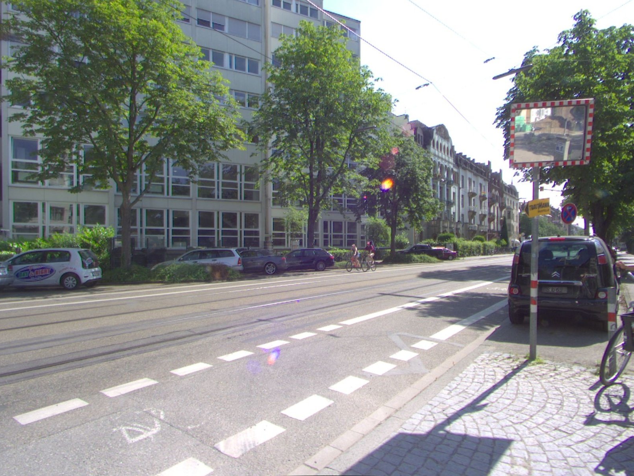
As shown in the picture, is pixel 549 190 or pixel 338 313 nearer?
pixel 338 313

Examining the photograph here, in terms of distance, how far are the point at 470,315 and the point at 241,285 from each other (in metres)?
9.14

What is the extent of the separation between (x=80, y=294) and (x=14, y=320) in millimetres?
5606

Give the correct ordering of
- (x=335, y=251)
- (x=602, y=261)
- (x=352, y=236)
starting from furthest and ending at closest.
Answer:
(x=352, y=236), (x=335, y=251), (x=602, y=261)

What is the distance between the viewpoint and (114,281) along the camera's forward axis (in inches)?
650

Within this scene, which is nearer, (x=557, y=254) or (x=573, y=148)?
(x=557, y=254)

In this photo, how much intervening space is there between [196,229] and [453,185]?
51.5 m

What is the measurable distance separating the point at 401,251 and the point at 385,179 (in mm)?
8821

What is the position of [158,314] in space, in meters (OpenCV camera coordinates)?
(-3.29, 1.53, 8.17)

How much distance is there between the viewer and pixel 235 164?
104 ft

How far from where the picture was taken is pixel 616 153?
13.5 m

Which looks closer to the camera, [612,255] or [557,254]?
[557,254]

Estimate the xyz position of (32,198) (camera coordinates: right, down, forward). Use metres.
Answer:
(-17.41, -2.32, 24.42)

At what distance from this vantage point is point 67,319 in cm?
772

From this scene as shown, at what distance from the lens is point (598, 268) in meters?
6.22

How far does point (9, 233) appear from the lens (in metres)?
23.9

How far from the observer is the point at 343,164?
1061 inches

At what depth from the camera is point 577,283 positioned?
633 centimetres

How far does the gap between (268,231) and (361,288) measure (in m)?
24.5

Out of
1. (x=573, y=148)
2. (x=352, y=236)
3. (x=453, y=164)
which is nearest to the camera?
(x=573, y=148)

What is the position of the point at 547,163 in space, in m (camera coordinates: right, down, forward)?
(2.66, -0.83, 4.43)

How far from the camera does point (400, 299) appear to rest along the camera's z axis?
10478 mm

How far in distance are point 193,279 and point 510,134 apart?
1467cm
